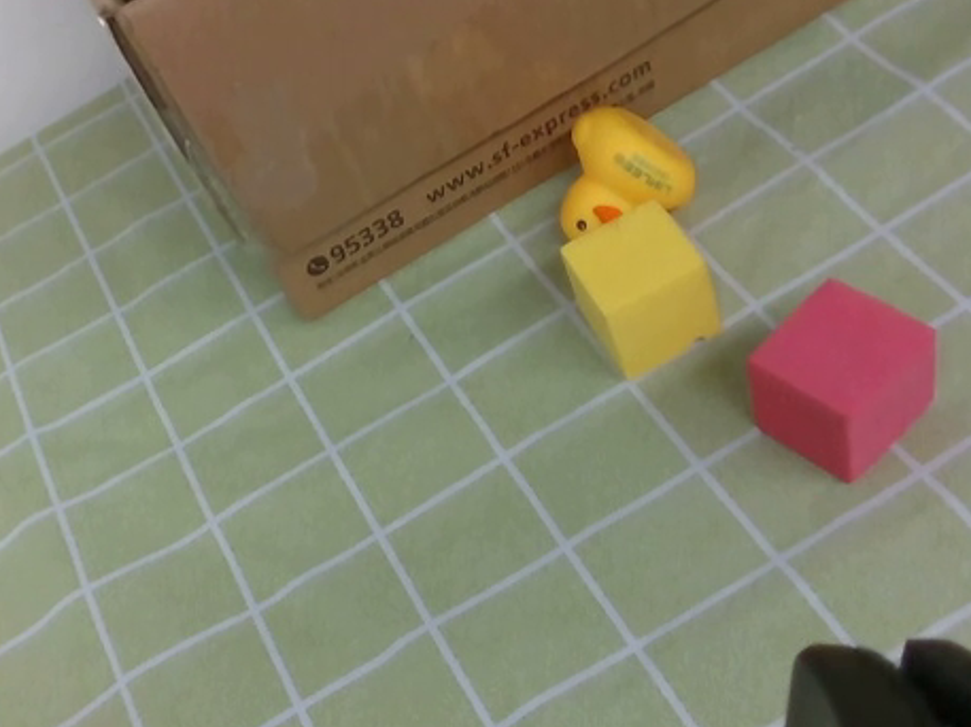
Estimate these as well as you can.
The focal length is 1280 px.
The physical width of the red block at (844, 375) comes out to 2.1 inches.
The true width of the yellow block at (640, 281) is 1.7 inches.
